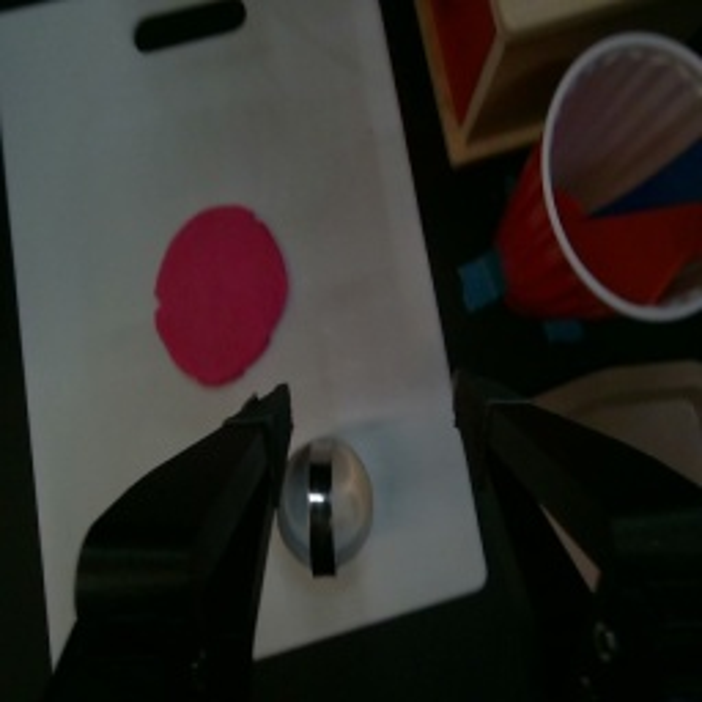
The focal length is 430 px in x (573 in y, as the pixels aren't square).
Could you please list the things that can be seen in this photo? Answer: I can see a white cutting board, a flat pinkish-red disc, a round metal item with a handle, a red cup holding red and blue items, part of a wooden box, some blue tape-like pieces, a beige item and black gripper jaws.
How far away does pixel x=429, y=346 sit from the point where this was shot? [inches] A rough figure will do. Answer: 11 inches
hey which is further back, pixel x=549, y=473 or the white cutting board at x=303, y=168 Answer: the white cutting board at x=303, y=168
what is distance of pixel x=113, y=475 to the camera
[inches] A rough figure will do. Answer: 10 inches
Depth estimate for the flat red dough disc at x=220, y=289, please. [inches] A rough figure will do. Answer: 11 inches
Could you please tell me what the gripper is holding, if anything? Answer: Nothing appears to be held.
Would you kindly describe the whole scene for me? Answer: In a dimly lit view, a white cutting board lies on a dark surface with a flat pinkish-red disc and a shiny round metal item with a strap-like handle on it. To the right are a red cup with a white inside holding red and blue items, part of a wooden box, and a partly hidden beige item. Two black gripper jaws reach in from the bottom of the photo.
